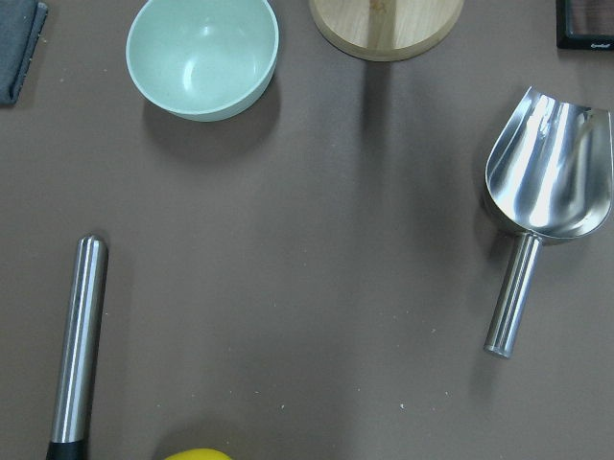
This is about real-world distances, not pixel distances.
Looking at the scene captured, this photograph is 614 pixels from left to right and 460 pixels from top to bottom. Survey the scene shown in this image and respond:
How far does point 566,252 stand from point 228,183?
0.298 meters

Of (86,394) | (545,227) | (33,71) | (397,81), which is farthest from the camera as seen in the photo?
(33,71)

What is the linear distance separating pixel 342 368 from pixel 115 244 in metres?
0.233

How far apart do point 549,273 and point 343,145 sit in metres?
0.206

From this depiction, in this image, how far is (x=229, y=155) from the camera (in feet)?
1.367

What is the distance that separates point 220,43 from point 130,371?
31.4 centimetres

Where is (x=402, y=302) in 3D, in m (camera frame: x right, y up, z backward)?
(0.079, -0.062, -0.374)

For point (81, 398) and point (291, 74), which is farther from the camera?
point (291, 74)

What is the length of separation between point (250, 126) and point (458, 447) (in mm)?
328

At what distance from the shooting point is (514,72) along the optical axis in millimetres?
408

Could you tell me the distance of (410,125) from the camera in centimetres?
40.6

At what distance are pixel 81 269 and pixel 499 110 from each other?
0.398 m

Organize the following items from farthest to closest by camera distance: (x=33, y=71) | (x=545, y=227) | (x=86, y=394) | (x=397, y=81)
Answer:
(x=33, y=71)
(x=397, y=81)
(x=86, y=394)
(x=545, y=227)

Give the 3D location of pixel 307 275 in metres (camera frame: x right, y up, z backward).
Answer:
(-0.001, -0.041, -0.386)

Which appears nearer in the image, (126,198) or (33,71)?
(126,198)

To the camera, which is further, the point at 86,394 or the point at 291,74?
the point at 291,74

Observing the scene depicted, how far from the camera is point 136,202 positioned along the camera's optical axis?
41.5 centimetres

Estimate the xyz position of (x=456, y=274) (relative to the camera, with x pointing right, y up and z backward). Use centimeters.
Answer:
(12.5, -3.9, -37.5)

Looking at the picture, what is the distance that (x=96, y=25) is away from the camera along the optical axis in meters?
0.462

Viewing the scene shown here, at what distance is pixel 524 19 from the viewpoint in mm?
418

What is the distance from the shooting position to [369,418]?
358mm

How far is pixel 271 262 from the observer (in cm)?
39.2

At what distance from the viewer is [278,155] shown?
41.2 centimetres
